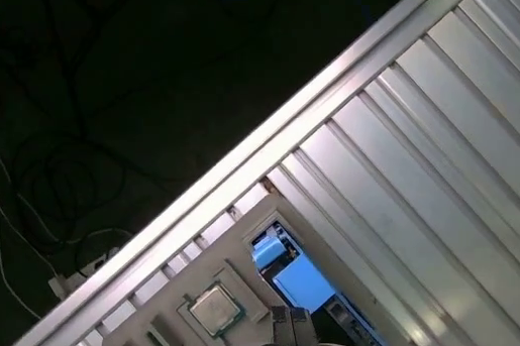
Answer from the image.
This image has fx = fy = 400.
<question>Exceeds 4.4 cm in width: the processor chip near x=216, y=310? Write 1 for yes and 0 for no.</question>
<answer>0</answer>
